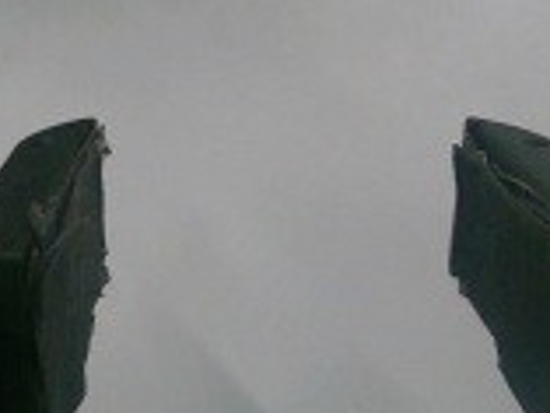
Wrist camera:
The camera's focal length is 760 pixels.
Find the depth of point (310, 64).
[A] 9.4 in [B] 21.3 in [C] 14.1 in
[A] 9.4 in

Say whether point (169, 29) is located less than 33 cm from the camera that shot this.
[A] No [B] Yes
[B] Yes

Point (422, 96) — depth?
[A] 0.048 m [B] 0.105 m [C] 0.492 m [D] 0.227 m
[D] 0.227 m

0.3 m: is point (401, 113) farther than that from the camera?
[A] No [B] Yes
[A] No

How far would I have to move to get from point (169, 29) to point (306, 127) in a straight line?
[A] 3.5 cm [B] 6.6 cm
[B] 6.6 cm

